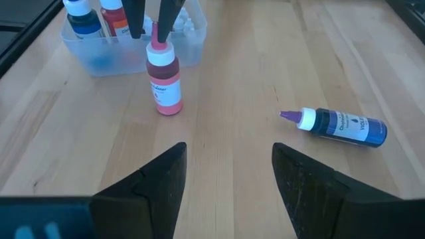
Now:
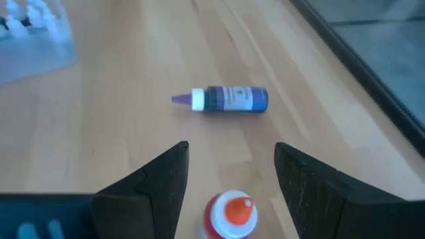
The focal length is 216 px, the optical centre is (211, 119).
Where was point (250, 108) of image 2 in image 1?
[363, 139]
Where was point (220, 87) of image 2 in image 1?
[334, 112]
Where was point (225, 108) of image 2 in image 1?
[335, 133]
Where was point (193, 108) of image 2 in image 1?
[300, 126]
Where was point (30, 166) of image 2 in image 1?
[156, 146]
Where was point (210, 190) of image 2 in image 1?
hidden
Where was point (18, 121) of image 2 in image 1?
[150, 107]
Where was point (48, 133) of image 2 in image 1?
[170, 122]
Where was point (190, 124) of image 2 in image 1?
[293, 141]
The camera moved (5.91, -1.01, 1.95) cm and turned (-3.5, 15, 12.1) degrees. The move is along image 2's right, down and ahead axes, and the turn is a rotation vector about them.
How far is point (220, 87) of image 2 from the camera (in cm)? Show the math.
Match in image 1: (334, 112)
Lens distortion: small
Corrected for the turn = (334, 112) rotated by (3.5, -15, -12.1) degrees = (263, 82)
Parallax in x = 263 − 220 = 43 px
Pixels from centre = 263 − 211 = 52 px
Depth = (focal length × move right − pixels from centre × move ahead) / parallax = (216 × 5.91 − 52 × 1.95) / 43 = (1276.56 − 101.4) / 43 = 1175.16 / 43 = 27.3 cm
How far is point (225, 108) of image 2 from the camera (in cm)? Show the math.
Match in image 1: (335, 133)
Lens distortion: small
Corrected for the turn = (335, 133) rotated by (3.5, -15, -12.1) degrees = (268, 101)
Parallax in x = 268 − 225 = 43 px
Pixels from centre = 268 − 211 = 57 px
Depth = (focal length × move right − pixels from centre × move ahead) / parallax = (216 × 5.91 − 57 × 1.95) / 43 = (1276.56 − 111.15) / 43 = 1165.41 / 43 = 27.1 cm
